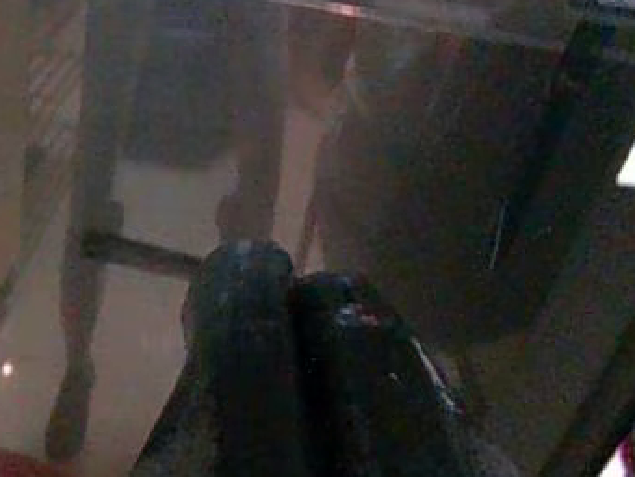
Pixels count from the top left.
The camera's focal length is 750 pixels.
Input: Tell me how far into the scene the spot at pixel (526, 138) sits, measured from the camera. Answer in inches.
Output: 12.8
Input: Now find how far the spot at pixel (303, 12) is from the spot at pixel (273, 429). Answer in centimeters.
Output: 24.9
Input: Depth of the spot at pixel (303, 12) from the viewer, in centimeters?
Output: 29.1
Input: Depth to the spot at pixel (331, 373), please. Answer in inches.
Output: 2.8
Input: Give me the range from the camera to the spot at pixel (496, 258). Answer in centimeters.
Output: 36.1
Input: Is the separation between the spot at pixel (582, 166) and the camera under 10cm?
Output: no
